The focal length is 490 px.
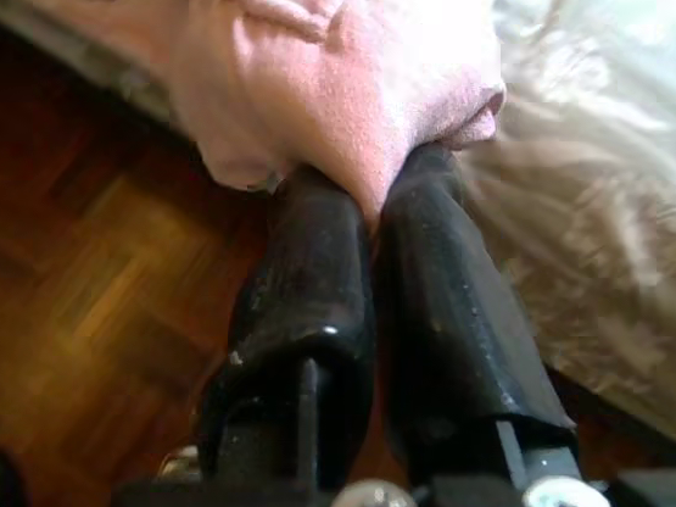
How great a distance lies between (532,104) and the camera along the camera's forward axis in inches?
13.75

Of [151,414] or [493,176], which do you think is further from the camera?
[151,414]

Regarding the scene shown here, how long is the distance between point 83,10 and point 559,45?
36.6 centimetres

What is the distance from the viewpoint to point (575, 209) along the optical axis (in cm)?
35.5

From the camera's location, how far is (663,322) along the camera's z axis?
1.252ft

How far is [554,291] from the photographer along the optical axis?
16.23 inches

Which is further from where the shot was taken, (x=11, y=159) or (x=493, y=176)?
(x=11, y=159)

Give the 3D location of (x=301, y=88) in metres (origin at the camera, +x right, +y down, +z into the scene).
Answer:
(-0.006, -0.025, 0.073)

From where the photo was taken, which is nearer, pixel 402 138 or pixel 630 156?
pixel 402 138

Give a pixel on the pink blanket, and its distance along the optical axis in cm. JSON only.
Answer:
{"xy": [346, 82], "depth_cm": 7.2}

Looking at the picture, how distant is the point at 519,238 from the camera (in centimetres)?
37.5

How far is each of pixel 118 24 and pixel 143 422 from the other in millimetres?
501

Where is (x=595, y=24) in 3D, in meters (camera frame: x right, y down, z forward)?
(0.193, -0.171, 0.353)

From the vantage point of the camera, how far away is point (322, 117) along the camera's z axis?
0.230 feet

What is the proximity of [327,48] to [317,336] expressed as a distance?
46mm

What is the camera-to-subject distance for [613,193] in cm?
35.2

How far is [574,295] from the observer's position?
15.86 inches

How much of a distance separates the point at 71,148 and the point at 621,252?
0.83 meters
